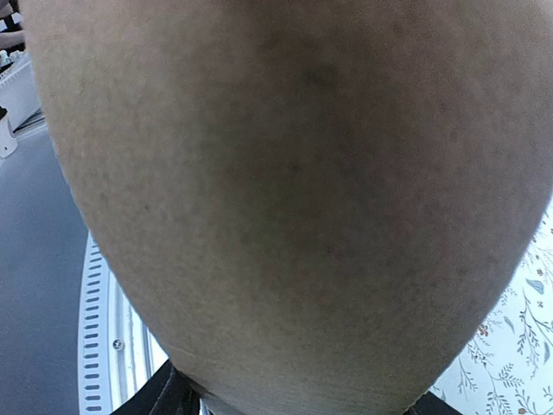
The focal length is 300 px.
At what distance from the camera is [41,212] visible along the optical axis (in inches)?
14.64

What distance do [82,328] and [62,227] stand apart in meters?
0.174

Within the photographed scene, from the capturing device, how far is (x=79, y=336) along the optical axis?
244 millimetres

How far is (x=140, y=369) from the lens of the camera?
0.226 metres

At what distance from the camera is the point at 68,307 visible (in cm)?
26.6

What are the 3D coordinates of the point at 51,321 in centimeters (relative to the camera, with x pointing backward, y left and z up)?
(-25.3, 26.1, -13.3)

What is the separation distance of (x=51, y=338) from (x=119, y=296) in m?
0.104

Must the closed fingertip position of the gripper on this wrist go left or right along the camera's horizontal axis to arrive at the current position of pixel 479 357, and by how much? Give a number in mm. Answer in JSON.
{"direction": "right", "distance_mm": 200}

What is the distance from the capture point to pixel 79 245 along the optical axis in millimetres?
327

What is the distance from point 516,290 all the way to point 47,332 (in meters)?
0.548

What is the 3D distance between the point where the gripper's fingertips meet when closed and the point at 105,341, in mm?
245

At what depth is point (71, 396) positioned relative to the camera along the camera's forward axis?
0.199 meters

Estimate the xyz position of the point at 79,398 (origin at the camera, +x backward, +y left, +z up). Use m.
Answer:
(-0.199, 0.192, -0.187)

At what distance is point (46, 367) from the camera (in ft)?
0.705

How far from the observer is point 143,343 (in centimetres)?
24.4

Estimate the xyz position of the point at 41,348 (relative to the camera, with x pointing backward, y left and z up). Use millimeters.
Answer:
(-228, 265, -160)

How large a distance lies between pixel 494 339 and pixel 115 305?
403mm

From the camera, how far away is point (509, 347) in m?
0.218

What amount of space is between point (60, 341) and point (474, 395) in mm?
424

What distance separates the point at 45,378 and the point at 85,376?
0.191ft
